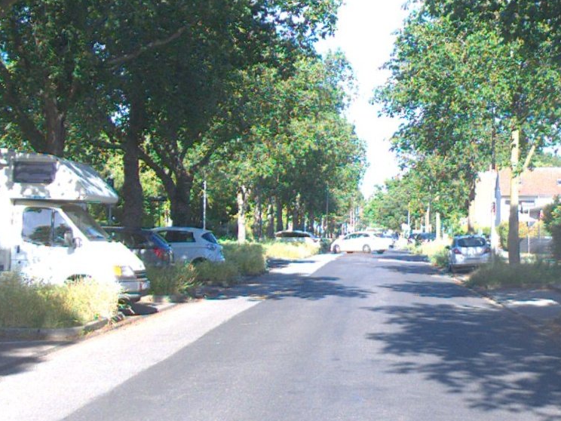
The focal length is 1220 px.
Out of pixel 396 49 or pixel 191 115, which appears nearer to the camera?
pixel 191 115

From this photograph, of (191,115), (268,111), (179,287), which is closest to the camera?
(179,287)

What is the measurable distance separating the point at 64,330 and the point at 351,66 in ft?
194

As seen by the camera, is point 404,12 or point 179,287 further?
point 404,12

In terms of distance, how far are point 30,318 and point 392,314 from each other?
7.75 metres

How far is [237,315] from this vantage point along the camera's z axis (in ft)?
76.9

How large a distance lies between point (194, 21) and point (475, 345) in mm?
12026

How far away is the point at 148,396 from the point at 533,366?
5.37 metres

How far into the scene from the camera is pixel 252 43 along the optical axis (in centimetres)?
2870

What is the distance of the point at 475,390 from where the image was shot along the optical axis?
12075 millimetres

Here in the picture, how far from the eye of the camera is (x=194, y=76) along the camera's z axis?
3128 cm

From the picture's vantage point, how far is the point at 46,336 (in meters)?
17.6

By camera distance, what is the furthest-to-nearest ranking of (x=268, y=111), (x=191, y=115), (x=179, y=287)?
(x=268, y=111)
(x=191, y=115)
(x=179, y=287)

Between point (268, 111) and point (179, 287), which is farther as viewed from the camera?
point (268, 111)

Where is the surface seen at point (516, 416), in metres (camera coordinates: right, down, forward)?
(2.02, 1.69, 10.30)

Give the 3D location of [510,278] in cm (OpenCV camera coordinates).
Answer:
(676, 192, 3531)

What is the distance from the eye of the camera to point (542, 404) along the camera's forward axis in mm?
11095

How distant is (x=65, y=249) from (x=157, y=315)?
6.92 feet

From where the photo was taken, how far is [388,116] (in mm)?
57175

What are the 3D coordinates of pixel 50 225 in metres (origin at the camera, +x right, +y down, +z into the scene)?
(-4.30, 0.27, 23.36)

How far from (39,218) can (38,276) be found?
1745mm

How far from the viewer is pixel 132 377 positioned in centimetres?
1352

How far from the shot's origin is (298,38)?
28.2 metres
